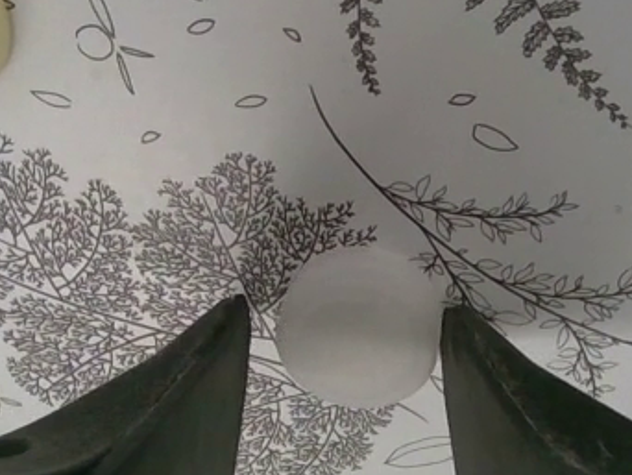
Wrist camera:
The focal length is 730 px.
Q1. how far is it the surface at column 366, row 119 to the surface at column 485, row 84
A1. 2.2 centimetres

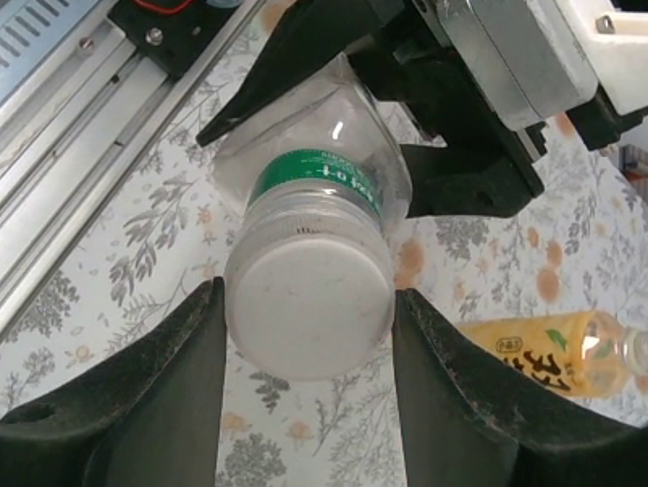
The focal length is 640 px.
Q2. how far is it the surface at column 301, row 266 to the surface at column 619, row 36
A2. 9.8 centimetres

